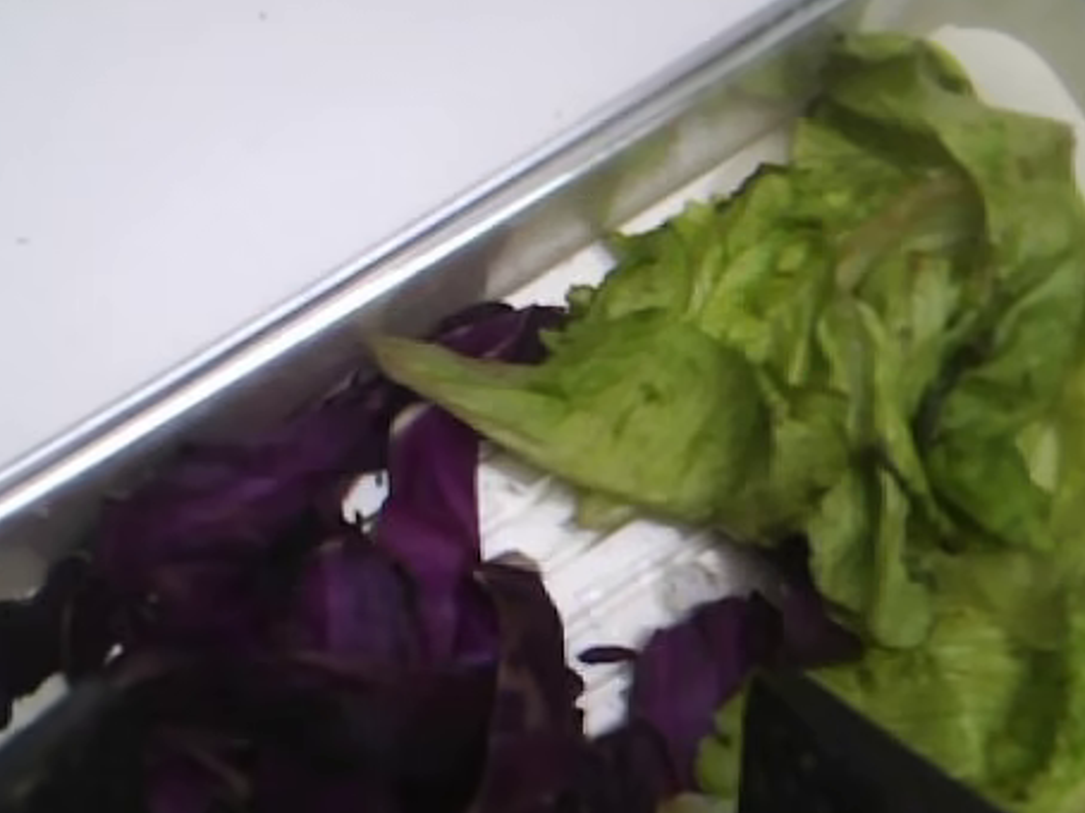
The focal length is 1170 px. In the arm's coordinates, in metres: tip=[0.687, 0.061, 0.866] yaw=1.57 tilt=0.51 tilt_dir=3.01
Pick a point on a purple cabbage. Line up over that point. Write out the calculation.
Purple cabbage: at (388, 759)
Where the gripper would land: (420, 730)
Offset right in the image ~ -0.004 m
Offset up in the image ~ -0.004 m
Image right, in the arm's axes = (cos(yaw), sin(yaw)) = (cos(1.57), sin(1.57)) = (0.001, 1.000)
Image up, in the arm's axes = (-sin(yaw), cos(yaw)) = (-1.000, 0.001)
Move = offset right * image right + offset up * image up = -0.004 * (0.001, 1.000) + (-0.004) * (-1.000, 0.001) = (0.004, -0.004) m
New position = tip + move = (0.687, 0.061) + (0.004, -0.004) = (0.691, 0.057) m
Length of the move = sqrt(0.004**2 + (-0.004)**2) = 0.006 m
Lined up before moving (within 0.02 m)? 0.006 < 0.02, so yes
